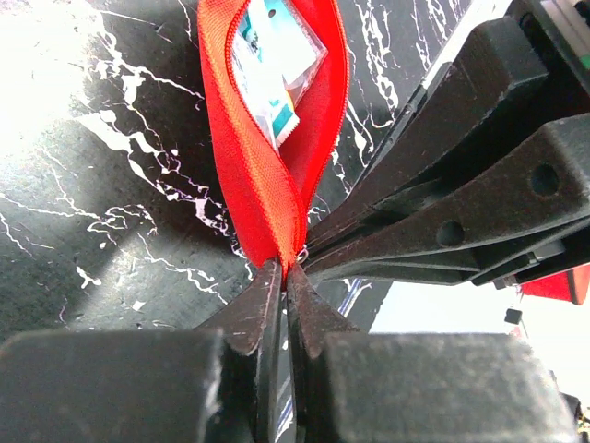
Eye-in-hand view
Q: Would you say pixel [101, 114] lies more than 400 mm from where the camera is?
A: No
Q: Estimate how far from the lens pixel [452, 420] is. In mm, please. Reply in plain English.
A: I'd say 29 mm.
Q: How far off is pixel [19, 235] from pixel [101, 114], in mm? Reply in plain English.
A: My estimate is 77 mm.
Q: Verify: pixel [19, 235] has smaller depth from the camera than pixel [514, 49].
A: No
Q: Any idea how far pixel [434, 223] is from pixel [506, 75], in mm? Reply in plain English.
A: The distance is about 46 mm.
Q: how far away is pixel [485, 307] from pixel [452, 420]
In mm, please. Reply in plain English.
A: 689 mm or so.
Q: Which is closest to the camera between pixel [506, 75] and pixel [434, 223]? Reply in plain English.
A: The closer one is pixel [506, 75].
